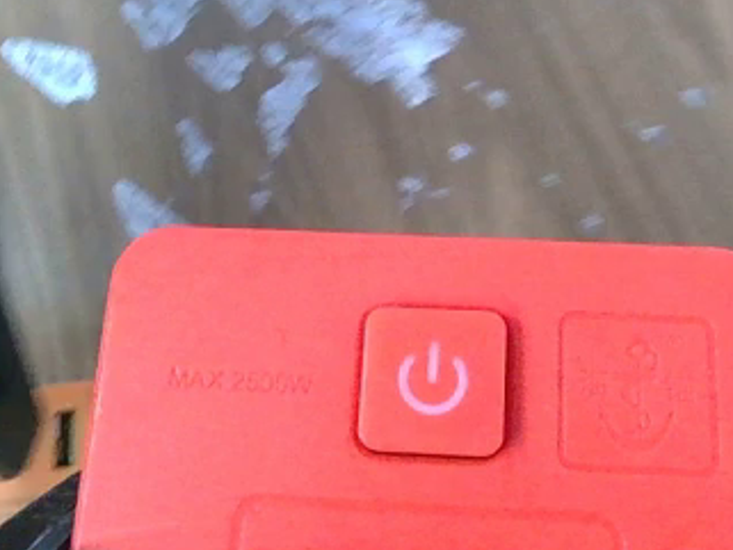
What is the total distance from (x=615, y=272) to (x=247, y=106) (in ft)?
0.624

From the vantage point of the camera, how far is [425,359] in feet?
0.243

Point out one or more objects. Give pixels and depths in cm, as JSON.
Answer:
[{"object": "red block", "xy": [437, 523], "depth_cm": 7.2}]

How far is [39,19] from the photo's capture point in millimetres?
275

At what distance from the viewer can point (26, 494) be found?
200mm

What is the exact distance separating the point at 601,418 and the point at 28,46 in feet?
0.812

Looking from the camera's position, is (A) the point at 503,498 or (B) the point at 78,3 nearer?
(A) the point at 503,498

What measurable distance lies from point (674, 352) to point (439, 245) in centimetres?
2.2

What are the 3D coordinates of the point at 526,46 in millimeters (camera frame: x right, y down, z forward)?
(44, -63, 239)

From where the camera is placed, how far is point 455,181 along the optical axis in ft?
0.765

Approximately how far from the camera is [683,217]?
0.716ft

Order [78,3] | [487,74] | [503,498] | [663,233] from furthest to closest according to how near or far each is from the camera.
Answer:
[78,3] → [487,74] → [663,233] → [503,498]

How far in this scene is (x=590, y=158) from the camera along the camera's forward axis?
8.95 inches

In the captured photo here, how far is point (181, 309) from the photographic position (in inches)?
3.09

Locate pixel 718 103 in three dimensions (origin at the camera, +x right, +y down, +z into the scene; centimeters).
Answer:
(9.1, -4.4, 22.4)

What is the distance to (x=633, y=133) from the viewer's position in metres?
0.226

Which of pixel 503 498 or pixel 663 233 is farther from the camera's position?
pixel 663 233
